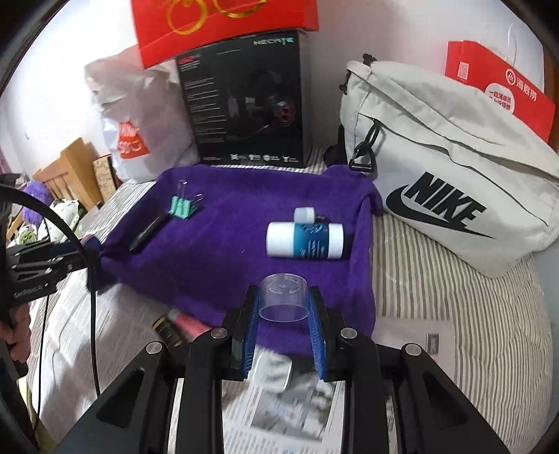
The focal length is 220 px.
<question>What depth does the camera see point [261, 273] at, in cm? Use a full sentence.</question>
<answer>The depth of point [261, 273] is 22.1 cm.</answer>
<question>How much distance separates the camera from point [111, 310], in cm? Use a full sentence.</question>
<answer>The camera sees point [111, 310] at a depth of 19.8 cm.</answer>
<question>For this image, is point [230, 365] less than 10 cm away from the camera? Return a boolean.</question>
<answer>True</answer>
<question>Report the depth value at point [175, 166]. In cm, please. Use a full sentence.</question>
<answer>From the viewpoint of this photo, point [175, 166] is 37.8 cm away.</answer>
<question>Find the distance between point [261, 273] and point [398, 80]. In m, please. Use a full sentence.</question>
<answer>From point [261, 273] to point [398, 80] it is 0.263 m.</answer>
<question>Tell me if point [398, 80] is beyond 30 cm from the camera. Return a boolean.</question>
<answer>False</answer>
